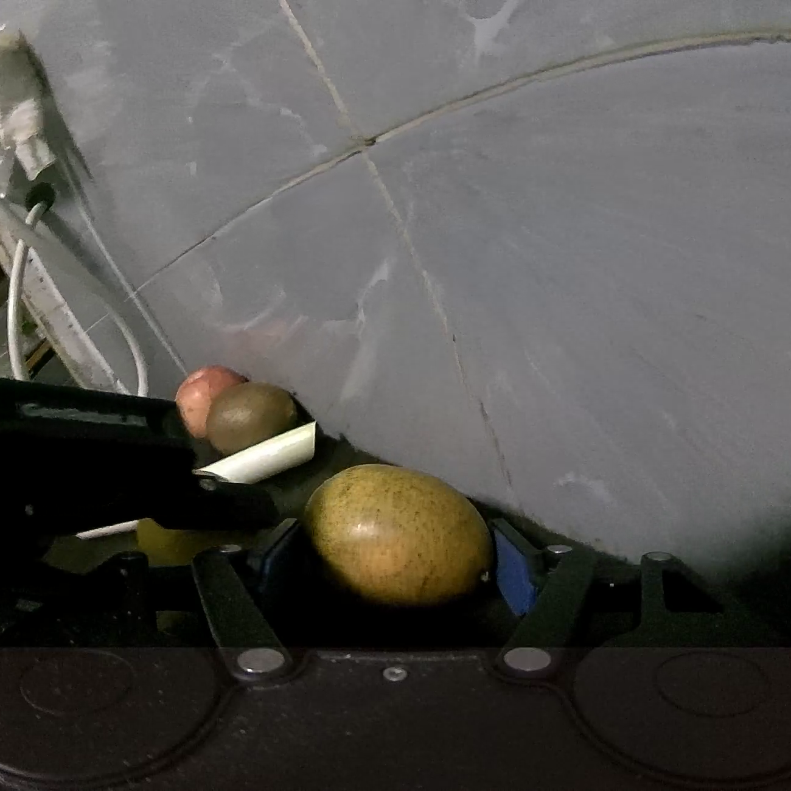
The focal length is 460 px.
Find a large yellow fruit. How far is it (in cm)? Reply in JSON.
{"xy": [395, 533], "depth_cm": 11.6}
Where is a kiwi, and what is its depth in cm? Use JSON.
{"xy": [249, 413], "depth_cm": 26.3}
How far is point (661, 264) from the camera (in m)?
0.068
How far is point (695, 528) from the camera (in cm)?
10.3
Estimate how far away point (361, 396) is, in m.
0.206
